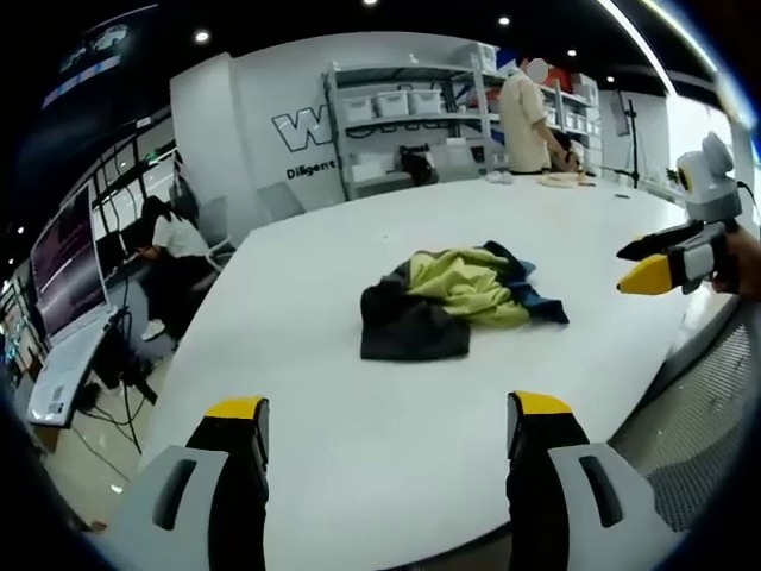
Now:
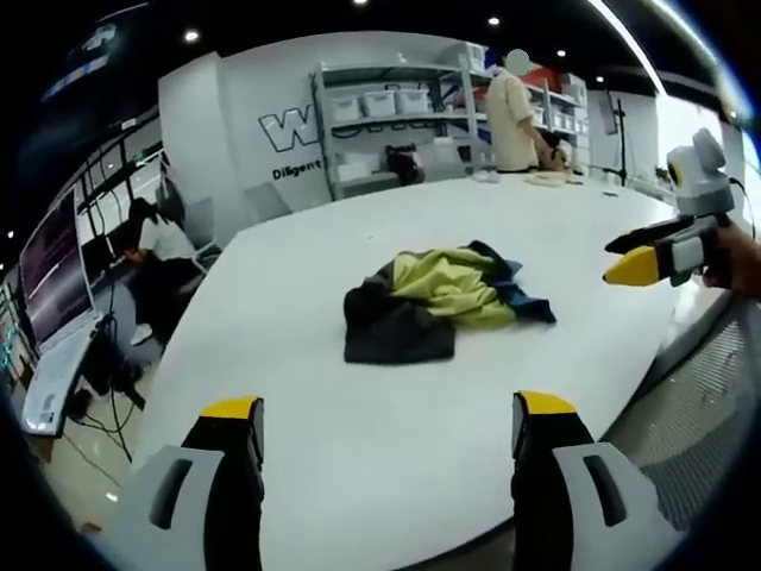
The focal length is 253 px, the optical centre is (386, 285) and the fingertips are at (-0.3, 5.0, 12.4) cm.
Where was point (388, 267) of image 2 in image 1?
[404, 265]
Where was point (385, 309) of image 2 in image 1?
[402, 307]
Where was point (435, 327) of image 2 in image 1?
[450, 326]
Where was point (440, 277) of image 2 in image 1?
[456, 277]
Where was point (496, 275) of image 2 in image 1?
[510, 275]
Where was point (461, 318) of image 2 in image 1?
[476, 317]
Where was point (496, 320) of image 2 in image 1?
[510, 320]
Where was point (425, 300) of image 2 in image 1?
[440, 299]
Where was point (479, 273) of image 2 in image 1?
[494, 273]
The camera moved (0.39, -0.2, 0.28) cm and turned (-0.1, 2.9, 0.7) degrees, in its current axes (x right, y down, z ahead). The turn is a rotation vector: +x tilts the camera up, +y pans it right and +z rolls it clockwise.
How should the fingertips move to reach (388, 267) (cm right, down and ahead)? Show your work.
Match in image 1: (404, 265)
Lens distortion: small
With the camera's turn undone = (404, 265) rotated by (0.1, -2.9, -0.7) degrees = (391, 264)
Shift in x = 391 − 388 = 3 px, too small to triangulate
Depth by eye ≈ 33.4 cm
Right of the camera = (x − centre x) × depth / focal length = (388 − 386) × 33.4 / 253 = 0.3 cm
Down from the camera = (y − centre y) × depth / focal length = (267 − 285) × 33.4 / 253 = -2.4 cm
Offset = (right, down, depth) − fingertips = (0.3, -2.4, 33.4) − (-0.3, 5.0, 12.4) = (0.6, -7.4, 21.0) cm
Would the fingertips close on that exact spot? no
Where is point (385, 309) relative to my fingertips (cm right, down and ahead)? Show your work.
Match in image 1: (402, 307)
Lens distortion: small
With the camera's turn undone = (402, 307) rotated by (0.1, -2.9, -0.7) degrees = (389, 306)
Shift in x = 389 − 385 = 4 px, too small to triangulate
Depth by eye ≈ 30.6 cm
Right of the camera = (x − centre x) × depth / focal length = (385 − 386) × 30.6 / 253 = -0.1 cm
Down from the camera = (y − centre y) × depth / focal length = (309 − 285) × 30.6 / 253 = 2.9 cm
Offset = (right, down, depth) − fingertips = (-0.1, 2.9, 30.6) − (-0.3, 5.0, 12.4) = (0.2, -2.1, 18.2) cm
Would the fingertips close on that exact spot? no
